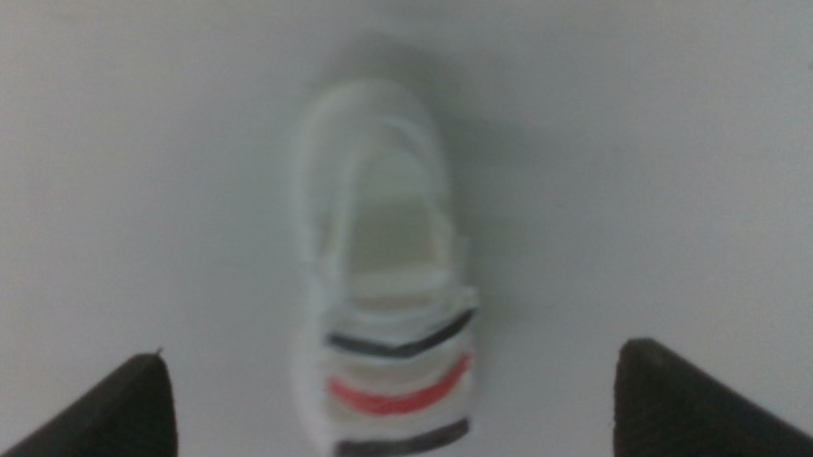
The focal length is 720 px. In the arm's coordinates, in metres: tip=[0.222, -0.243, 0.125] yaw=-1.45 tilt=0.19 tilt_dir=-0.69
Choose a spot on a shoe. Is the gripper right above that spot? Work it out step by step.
Shoe: pixel (380, 302)
Spot straight below the gripper: (345, 242)
Gap right in the image ≈ 0.009 m
Gap up in the image ≈ -0.018 m
Image right, in the arm's axes = (cos(yaw), sin(yaw)) = (cos(-1.45), sin(-1.45)) = (0.121, -0.993)
Image up, in the arm's axes = (-sin(yaw), cos(yaw)) = (0.993, 0.121)
Move = gap right × image right + gap up × image up = 0.009 × (0.121, -0.993) + (-0.018) × (0.993, 0.121) = (-0.017, -0.011) m
Goal = tip + move = (0.222, -0.243) + (-0.017, -0.011) = (0.205, -0.254) m
Length of the move = √((-0.017)² + (-0.011)²) = 0.02025 m
Lined up (within 0.02 m)? 0.02025 ≥ 0.02, so no
